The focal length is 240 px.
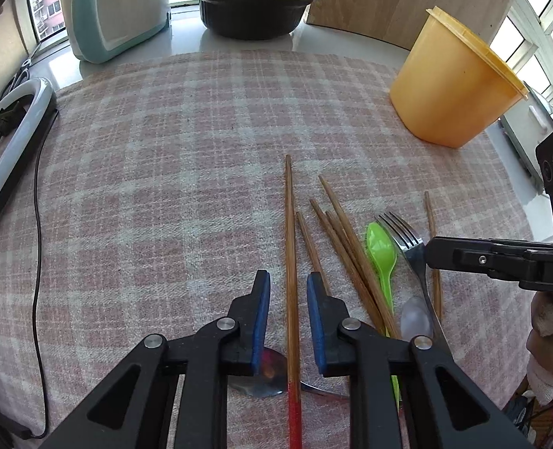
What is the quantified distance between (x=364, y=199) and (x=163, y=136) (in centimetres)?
17.6

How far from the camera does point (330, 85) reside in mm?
234

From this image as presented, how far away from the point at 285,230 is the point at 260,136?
0.274 feet

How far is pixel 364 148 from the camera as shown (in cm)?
20.5

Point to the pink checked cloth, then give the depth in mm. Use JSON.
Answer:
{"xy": [168, 148], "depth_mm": 171}

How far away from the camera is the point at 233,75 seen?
0.704 feet

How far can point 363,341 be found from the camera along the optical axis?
6.8cm

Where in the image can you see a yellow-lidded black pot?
[252,9]

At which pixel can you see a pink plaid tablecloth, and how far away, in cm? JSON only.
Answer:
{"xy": [192, 137], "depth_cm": 17.8}

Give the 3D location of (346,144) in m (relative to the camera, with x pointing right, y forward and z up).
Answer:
(0.064, 0.203, 0.074)

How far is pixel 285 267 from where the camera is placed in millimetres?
154

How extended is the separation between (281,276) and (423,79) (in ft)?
0.79

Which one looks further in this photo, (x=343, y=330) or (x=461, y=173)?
(x=461, y=173)

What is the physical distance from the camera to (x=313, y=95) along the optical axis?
221mm

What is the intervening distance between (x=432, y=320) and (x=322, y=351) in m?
0.14

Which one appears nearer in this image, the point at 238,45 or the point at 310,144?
the point at 310,144

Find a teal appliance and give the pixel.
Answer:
(115, 14)

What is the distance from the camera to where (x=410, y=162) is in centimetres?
21.2

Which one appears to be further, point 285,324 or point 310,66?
point 310,66

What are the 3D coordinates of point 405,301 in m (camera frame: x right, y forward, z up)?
(0.099, 0.158, -0.061)

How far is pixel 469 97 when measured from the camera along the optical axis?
0.487 ft
